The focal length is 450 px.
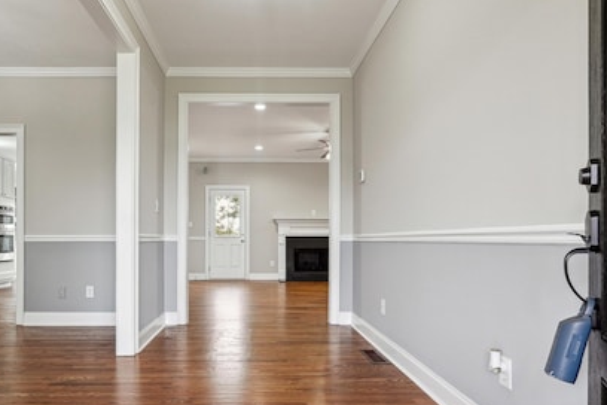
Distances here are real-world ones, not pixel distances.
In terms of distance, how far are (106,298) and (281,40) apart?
2.80 metres

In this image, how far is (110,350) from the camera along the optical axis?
10.4 feet

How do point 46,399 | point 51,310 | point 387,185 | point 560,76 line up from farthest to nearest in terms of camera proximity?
point 51,310 > point 387,185 > point 46,399 > point 560,76

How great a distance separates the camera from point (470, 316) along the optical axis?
200 cm

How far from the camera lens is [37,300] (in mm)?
4056

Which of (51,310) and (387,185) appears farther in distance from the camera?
(51,310)

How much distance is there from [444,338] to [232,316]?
115 inches

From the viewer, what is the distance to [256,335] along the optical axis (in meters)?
3.78

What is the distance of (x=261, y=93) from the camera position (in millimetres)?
4453

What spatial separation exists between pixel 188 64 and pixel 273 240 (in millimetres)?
5430

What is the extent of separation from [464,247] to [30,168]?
3.96 metres

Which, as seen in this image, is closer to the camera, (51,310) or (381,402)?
(381,402)

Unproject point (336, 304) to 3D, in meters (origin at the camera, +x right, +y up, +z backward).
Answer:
(0.31, -0.99, -4.37)

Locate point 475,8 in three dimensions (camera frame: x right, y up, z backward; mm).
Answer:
(721, 816, -2082)

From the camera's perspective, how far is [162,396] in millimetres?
2221

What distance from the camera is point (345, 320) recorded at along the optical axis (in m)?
4.33

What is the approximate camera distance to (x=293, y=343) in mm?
3522

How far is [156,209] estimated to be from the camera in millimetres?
3980

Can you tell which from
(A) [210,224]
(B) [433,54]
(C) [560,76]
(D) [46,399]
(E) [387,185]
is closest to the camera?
(C) [560,76]

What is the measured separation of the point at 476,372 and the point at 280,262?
23.6ft

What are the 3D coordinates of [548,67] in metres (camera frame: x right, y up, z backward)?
(0.77, 0.42, -1.56)

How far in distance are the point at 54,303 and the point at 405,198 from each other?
3.36 meters

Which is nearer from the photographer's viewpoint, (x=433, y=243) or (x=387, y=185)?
(x=433, y=243)
